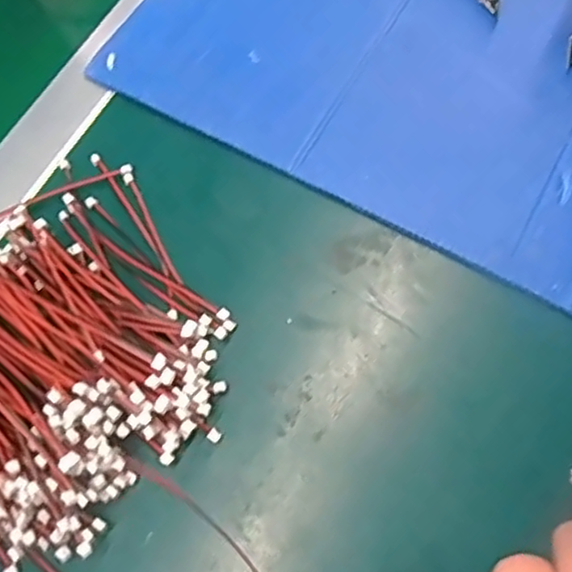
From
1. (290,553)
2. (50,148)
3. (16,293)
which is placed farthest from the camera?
(50,148)

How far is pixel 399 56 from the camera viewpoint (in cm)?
33.8

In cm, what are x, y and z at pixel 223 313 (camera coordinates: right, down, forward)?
(-2.9, 1.3, 30.6)

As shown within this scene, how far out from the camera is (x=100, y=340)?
0.959 ft

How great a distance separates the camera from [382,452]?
0.28 metres

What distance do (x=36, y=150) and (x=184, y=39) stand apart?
0.10 meters

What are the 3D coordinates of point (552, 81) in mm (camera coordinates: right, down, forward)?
(141, -109, 315)

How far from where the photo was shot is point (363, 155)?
1.053ft

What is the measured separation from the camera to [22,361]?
290 mm

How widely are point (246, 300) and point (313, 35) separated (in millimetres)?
159

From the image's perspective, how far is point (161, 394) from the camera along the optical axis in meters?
0.28

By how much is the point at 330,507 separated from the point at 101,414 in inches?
4.06

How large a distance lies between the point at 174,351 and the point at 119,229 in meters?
0.08

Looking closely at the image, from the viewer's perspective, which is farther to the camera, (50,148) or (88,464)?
(50,148)

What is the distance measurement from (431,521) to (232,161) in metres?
0.20

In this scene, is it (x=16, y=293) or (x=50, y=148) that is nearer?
(x=16, y=293)

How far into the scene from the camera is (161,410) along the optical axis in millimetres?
281

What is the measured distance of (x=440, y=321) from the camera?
0.29 m

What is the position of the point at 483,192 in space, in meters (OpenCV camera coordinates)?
(0.098, -0.046, 0.301)

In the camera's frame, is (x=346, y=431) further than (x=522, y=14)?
No

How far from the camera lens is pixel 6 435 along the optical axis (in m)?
0.28

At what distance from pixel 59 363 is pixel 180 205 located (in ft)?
0.32

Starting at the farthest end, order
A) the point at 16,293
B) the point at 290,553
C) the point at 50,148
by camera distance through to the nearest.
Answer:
1. the point at 50,148
2. the point at 16,293
3. the point at 290,553
